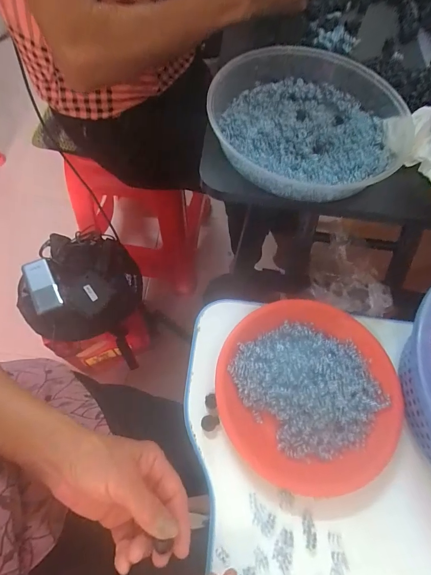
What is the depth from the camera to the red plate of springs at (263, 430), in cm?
35.4
